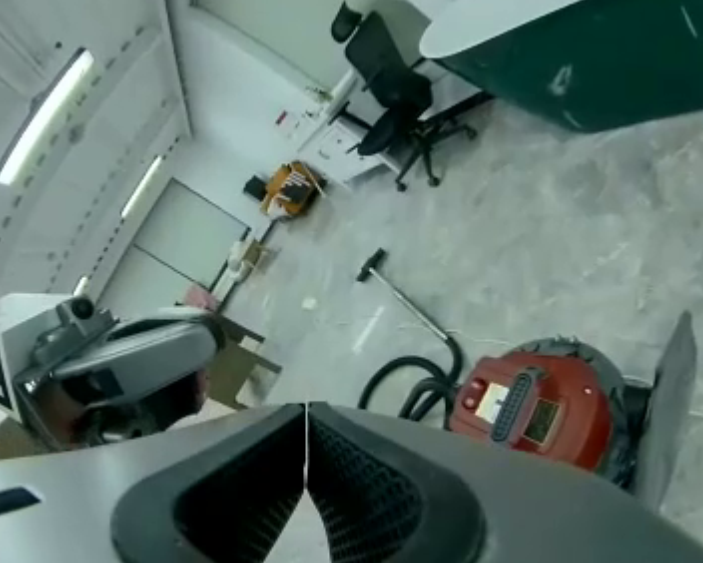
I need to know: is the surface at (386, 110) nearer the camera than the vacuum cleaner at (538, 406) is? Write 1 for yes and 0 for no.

0

